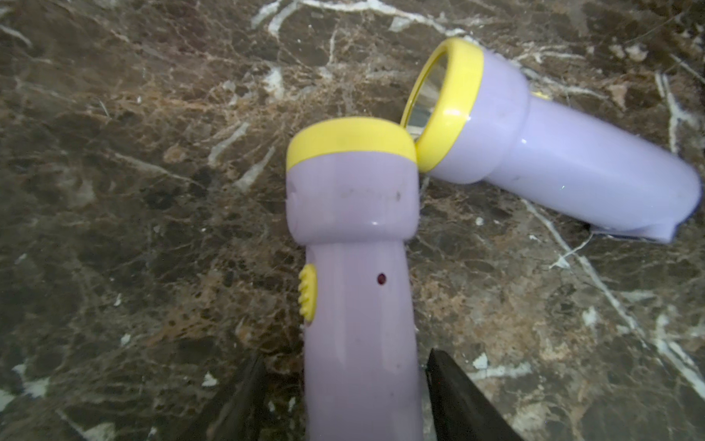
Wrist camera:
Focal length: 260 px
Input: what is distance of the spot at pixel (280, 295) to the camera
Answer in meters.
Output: The camera is 0.104 m from the spot at pixel (280, 295).
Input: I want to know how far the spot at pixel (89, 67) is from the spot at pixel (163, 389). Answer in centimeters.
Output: Estimated: 12.7 cm.
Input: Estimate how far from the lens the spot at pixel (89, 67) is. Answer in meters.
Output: Roughly 0.106 m.
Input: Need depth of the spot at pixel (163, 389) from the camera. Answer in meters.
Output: Looks like 0.091 m.
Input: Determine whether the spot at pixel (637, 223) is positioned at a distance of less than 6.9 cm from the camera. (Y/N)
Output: N.
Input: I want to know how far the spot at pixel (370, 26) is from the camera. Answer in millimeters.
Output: It's roughly 135 mm from the lens.
